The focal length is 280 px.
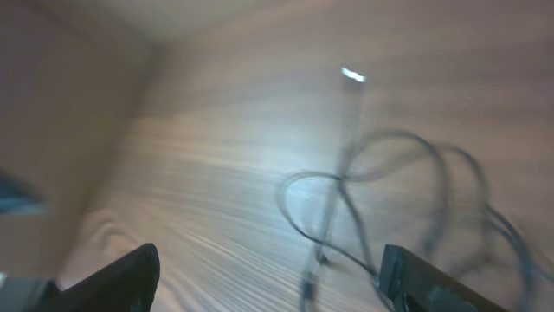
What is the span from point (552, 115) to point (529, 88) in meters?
0.037

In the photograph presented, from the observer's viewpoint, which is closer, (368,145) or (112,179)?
(368,145)

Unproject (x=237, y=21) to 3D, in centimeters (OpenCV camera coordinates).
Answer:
(-9.2, -33.7, 70.2)

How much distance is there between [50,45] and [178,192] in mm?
576

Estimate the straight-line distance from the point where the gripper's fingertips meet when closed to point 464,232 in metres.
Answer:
0.277

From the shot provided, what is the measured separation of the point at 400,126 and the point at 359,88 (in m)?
0.092

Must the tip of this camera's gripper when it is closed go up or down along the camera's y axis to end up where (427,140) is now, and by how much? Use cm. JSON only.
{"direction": "up", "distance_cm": 5.3}

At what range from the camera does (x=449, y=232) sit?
29.3 centimetres

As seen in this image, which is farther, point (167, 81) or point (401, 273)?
point (167, 81)

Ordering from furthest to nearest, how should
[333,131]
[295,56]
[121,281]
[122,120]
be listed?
[122,120] > [295,56] > [333,131] > [121,281]

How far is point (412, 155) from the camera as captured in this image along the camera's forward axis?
1.123ft

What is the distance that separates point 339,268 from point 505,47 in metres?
0.326

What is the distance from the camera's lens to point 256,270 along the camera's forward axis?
16.41 inches

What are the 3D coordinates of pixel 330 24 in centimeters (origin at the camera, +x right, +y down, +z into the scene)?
(10.1, -23.5, 50.4)

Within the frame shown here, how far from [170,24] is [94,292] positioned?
0.911 metres

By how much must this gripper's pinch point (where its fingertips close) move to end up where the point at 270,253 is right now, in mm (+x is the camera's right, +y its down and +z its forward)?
(-5, 110, 318)

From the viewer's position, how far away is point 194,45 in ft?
2.610

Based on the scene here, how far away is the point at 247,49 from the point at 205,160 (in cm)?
26.6

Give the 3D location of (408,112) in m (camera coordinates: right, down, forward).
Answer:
(0.175, -0.056, 0.364)

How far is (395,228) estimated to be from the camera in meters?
0.326

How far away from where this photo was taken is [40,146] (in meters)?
0.750

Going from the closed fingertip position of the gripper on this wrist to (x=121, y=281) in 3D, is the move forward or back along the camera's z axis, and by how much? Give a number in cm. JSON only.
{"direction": "back", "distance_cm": 2.4}

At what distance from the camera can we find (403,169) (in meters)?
0.343

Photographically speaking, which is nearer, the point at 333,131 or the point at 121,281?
the point at 121,281

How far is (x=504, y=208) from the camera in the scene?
274 mm

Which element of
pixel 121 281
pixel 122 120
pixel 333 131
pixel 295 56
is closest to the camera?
pixel 121 281

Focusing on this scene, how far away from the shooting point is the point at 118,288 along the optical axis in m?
0.070
